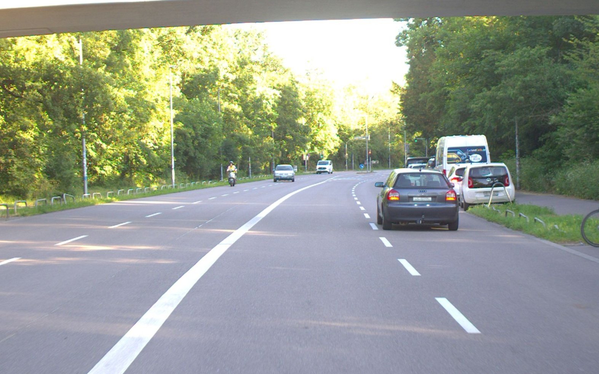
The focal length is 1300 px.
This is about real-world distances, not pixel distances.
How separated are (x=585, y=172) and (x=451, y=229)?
746 inches

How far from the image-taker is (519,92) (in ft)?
169

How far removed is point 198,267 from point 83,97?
37314mm

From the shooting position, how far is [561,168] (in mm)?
52469

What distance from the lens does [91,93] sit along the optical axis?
5438 centimetres

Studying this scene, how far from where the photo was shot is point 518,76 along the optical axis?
56168mm

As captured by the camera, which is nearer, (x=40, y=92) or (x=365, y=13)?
(x=365, y=13)

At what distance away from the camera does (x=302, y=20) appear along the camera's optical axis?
33908 mm

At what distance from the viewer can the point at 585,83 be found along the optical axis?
51.4 m

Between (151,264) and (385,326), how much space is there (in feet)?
24.1

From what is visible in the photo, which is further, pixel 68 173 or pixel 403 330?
pixel 68 173

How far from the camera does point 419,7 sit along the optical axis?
3273 cm

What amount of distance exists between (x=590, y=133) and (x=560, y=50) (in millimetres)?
6914

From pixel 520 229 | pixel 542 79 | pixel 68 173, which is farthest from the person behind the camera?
pixel 68 173

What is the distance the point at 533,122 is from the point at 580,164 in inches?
506

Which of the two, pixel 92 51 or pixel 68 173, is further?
pixel 68 173

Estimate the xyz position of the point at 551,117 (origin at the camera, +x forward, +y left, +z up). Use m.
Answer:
(53.10, -10.27, 2.81)

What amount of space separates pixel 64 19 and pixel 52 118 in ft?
106

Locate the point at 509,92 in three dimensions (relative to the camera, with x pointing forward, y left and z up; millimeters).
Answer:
(51916, -8374, 3741)

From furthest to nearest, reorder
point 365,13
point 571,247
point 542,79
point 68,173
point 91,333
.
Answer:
point 68,173 > point 542,79 > point 365,13 > point 571,247 > point 91,333

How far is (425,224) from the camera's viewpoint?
93.2 ft

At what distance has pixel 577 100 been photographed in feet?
169

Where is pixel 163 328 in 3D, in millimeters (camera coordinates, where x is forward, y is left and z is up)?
(11888, 1237, -1281)
